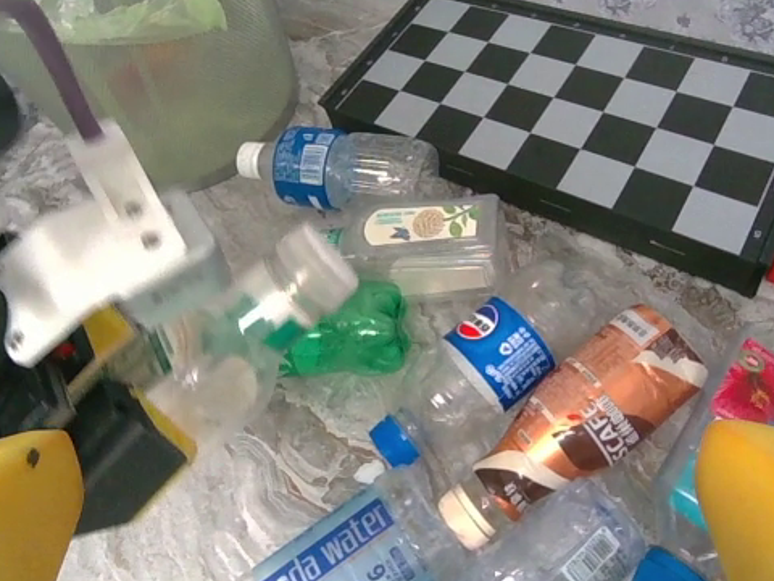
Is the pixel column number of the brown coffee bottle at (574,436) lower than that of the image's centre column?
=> no
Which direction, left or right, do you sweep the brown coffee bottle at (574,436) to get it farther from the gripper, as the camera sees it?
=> right
